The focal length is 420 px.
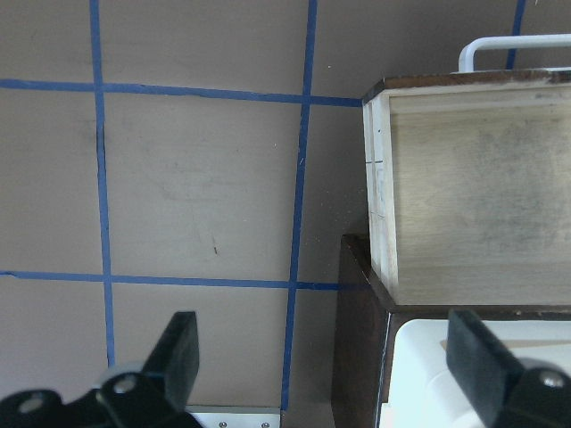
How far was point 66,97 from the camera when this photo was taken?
1.573 feet

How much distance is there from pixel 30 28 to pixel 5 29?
0.027m

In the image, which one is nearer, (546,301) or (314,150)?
(546,301)

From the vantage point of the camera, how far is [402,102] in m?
0.375

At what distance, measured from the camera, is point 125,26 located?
1.525 feet

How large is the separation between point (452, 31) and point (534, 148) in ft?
0.564

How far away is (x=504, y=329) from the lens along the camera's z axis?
328mm

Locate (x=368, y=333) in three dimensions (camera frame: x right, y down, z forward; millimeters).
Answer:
(70, 112, 388)

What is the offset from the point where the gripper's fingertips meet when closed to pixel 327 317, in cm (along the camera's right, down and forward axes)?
(3.6, 10.3, 40.2)

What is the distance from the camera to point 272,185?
20.27 inches

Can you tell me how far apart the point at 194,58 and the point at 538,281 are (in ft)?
1.445

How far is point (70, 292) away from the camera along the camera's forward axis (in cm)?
53.6

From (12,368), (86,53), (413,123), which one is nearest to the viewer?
(413,123)

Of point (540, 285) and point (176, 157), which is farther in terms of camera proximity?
point (176, 157)

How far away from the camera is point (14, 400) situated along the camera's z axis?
9.2 cm

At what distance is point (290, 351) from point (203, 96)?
351 mm

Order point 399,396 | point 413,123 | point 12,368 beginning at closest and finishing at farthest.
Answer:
1. point 399,396
2. point 413,123
3. point 12,368

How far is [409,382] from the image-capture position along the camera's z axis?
0.998 feet

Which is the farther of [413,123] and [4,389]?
[4,389]

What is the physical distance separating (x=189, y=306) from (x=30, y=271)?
0.203m

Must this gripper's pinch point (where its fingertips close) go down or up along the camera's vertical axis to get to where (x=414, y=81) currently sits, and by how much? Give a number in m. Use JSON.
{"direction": "up", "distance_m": 0.142}

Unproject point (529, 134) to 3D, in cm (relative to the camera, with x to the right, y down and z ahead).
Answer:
(23.3, -7.8, 40.9)

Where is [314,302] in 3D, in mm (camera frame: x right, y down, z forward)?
(29, 119, 555)

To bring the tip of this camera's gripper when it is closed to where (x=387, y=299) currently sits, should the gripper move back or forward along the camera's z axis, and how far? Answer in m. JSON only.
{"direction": "forward", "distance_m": 0.191}

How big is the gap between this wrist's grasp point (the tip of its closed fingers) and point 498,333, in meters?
0.230

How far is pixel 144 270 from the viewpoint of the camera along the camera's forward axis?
21.00 inches

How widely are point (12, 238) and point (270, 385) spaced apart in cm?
38.5
